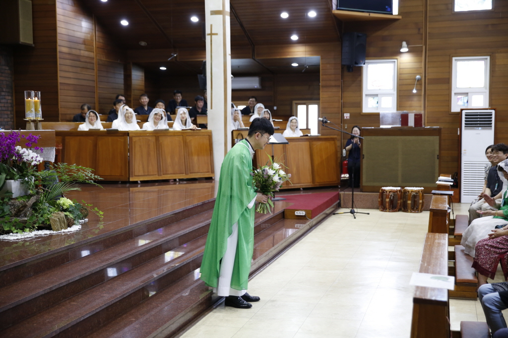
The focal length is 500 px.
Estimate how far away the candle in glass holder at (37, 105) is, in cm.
549.6
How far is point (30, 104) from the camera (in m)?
5.449
